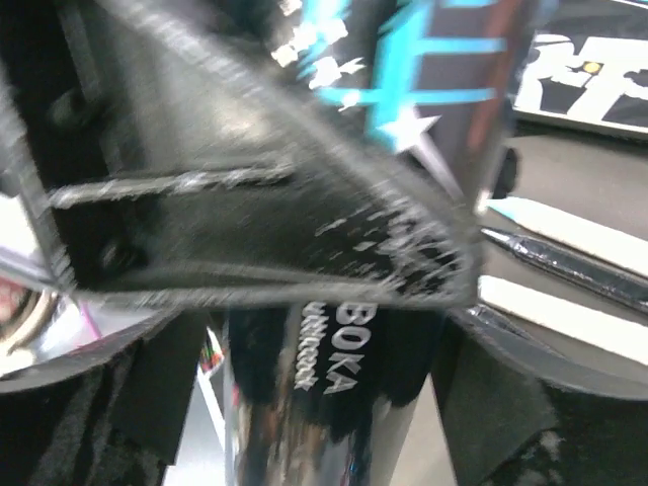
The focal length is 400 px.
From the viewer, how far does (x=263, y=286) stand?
8.1cm

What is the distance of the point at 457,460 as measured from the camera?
11.2 centimetres

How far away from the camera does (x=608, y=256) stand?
1.066 ft

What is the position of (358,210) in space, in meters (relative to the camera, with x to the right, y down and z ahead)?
(0.007, -0.007, 0.075)

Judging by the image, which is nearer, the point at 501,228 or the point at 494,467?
the point at 494,467

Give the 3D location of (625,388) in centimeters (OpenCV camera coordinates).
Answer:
(5.1, 2.4, 6.6)

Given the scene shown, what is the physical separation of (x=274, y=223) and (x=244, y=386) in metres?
0.05

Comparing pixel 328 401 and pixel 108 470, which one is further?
pixel 328 401

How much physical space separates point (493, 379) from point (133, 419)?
8.2 cm

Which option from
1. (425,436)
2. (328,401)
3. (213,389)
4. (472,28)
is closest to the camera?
(472,28)

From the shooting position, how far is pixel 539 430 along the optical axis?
0.07 metres

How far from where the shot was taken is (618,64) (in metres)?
0.39

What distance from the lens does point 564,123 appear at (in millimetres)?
389

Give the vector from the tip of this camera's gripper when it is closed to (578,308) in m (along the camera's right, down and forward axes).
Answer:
(0.209, 0.030, 0.168)

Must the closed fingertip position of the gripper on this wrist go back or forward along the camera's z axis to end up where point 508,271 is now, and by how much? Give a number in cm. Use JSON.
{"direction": "forward", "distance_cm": 22.3}

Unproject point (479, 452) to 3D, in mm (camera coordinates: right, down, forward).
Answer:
(38, 50, 96)

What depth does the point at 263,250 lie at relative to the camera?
8.0 centimetres

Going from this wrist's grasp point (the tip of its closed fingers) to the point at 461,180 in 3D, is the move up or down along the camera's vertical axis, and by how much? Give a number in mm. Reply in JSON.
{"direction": "up", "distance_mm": 33}

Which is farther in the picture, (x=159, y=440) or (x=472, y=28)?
(x=159, y=440)

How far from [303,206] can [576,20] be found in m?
0.53

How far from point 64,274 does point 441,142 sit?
7.9 centimetres

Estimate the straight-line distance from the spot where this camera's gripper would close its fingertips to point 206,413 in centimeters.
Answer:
39.6

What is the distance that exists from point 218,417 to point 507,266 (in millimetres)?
357

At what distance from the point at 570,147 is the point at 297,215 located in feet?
1.40

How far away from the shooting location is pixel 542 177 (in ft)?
1.32

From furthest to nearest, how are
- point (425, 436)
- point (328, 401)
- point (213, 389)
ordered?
point (213, 389), point (425, 436), point (328, 401)

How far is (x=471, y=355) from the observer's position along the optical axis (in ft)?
0.33
